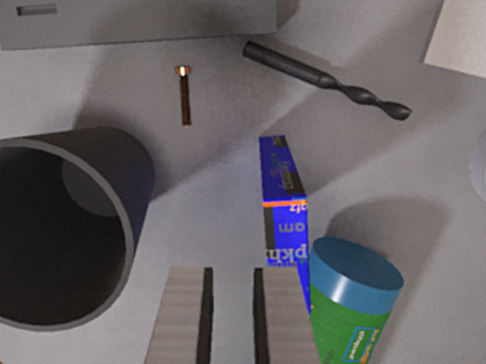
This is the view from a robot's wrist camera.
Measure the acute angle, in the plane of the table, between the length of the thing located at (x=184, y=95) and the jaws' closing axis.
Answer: 87 deg
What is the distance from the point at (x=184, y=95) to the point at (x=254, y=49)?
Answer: 1.9 inches
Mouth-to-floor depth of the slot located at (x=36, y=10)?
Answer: 0.2 inches
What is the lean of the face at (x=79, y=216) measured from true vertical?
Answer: 8 deg
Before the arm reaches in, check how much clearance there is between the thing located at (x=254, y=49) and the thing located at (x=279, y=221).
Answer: 1.3 inches
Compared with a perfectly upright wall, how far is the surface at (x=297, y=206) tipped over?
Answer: 90 deg
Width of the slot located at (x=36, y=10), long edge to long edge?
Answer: 0.2 inches
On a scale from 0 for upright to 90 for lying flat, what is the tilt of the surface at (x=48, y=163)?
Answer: 8 deg
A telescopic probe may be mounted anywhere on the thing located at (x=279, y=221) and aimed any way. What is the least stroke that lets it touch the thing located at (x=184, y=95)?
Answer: 1.6 inches
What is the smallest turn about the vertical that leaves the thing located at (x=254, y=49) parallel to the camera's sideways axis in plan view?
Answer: 22 deg
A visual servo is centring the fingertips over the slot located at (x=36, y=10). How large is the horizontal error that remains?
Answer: 5.4 inches
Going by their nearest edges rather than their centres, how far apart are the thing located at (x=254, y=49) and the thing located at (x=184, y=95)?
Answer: 1.2 inches
